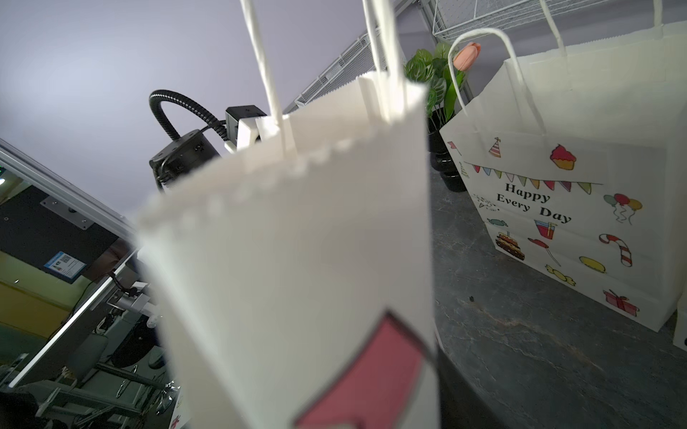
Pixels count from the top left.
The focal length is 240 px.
how far should the hand go to the side and up or down to be in front of the bag at (566, 146)
(in cm)
Answer: Right 19.3 cm, then up 3.9 cm.
From the camera, how far is the bag at (566, 146), in cm?
Answer: Approximately 21.1 cm.
